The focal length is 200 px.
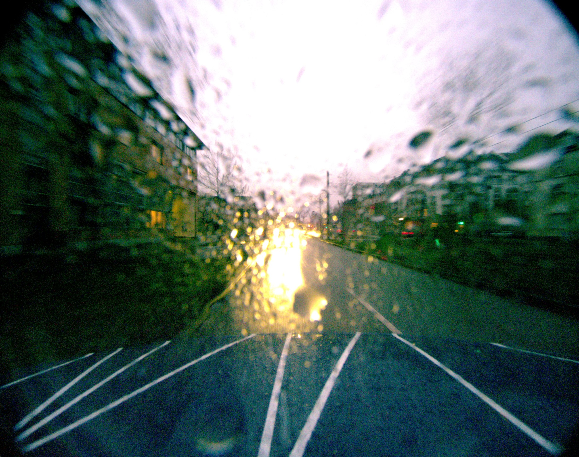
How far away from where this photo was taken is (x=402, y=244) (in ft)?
64.2

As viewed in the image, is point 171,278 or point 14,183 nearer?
point 171,278

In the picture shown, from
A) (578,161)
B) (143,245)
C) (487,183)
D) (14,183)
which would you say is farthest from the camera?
(487,183)

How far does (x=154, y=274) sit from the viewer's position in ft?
23.3

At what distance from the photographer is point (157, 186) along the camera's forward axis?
20195mm

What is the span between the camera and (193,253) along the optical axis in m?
13.3

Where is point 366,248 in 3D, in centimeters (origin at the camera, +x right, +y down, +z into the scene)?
(572, 130, 1529)

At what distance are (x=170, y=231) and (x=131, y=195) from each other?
635 centimetres

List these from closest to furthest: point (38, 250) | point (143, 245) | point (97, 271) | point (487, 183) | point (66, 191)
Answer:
1. point (97, 271)
2. point (38, 250)
3. point (66, 191)
4. point (143, 245)
5. point (487, 183)

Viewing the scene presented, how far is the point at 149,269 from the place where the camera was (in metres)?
7.82

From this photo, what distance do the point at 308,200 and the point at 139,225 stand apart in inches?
821

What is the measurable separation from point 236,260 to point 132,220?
42.2ft

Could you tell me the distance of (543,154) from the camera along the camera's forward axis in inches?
1152

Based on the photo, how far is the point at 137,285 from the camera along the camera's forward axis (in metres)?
5.76

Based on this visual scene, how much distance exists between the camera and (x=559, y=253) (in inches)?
464

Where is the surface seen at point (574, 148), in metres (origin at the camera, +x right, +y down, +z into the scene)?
(36.26, -10.49, 26.01)

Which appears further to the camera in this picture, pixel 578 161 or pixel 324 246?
pixel 578 161

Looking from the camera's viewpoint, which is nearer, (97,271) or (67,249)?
(97,271)

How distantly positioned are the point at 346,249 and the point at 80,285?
1323 centimetres

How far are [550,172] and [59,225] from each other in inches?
2085

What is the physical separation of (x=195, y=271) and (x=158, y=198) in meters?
16.9

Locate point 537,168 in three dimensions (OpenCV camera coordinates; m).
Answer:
(36.48, -9.27, 30.09)

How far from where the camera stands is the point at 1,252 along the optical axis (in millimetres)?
8960
